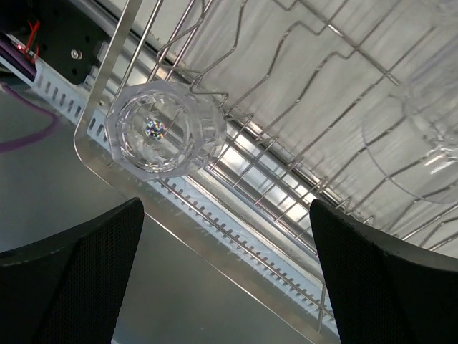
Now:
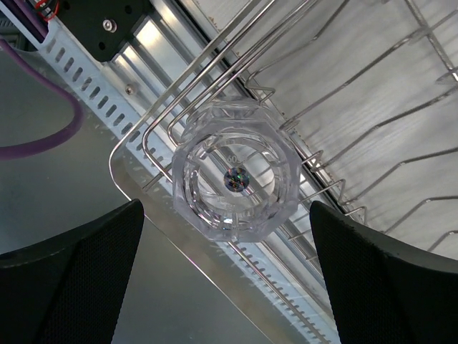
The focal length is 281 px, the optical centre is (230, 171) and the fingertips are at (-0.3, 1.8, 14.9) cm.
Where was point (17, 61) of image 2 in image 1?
[16, 98]
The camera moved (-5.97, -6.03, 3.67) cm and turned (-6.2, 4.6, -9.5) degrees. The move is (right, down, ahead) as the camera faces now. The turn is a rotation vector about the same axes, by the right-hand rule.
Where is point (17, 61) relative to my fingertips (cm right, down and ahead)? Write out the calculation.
Match in image 1: (16, 98)
Lens distortion: small
Corrected for the turn = (16, 98) rotated by (6.2, -4.6, 9.5) degrees = (-13, 17)
Shift in y = 17 - 61 = -44 px
Pixels from centre = 17 - 171 = -154 px
Depth = (focal length * move down - pixels from centre * move ahead) / shift = (281 * (-6.03) - (-154) * 3.67) / (-44) = (-1694.43 - (-565.18)) / (-44) = -1129.25 / (-44) = 25.7 cm
Right of the camera ~ -19.7 cm
Down from the camera ~ -10.2 cm
Offset = (right, down, depth) - fingertips = (-19.7, -10.2, 25.7) - (-0.3, 1.8, 14.9) = (-19.4, -12.0, 10.8) cm
Is that point where the fingertips would close? no
